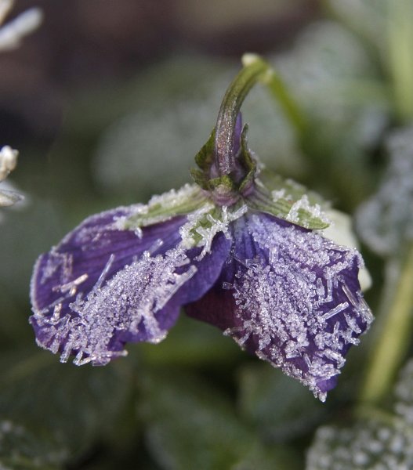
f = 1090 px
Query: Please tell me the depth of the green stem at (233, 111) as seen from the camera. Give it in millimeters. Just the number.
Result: 99
